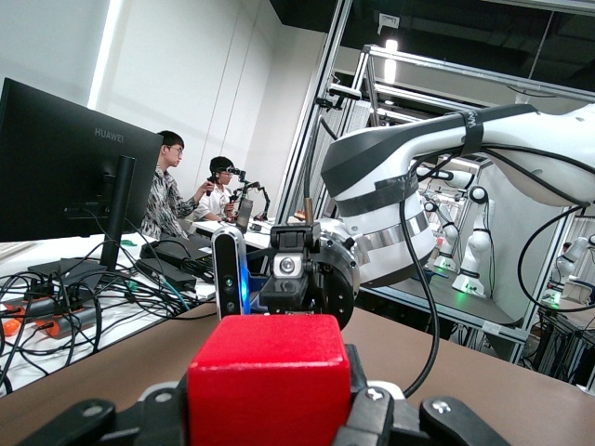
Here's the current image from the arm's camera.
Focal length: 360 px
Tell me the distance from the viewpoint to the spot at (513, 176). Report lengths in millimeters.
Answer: It's about 436 mm away.
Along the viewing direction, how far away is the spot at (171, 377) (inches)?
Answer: Looks like 24.5 in.
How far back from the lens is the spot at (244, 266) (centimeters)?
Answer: The depth is 31.5 cm.
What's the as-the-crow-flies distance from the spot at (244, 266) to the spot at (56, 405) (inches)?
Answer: Just about 15.7 in.
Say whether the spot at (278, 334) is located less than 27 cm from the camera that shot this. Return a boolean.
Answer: True
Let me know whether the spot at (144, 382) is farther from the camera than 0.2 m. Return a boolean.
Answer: True
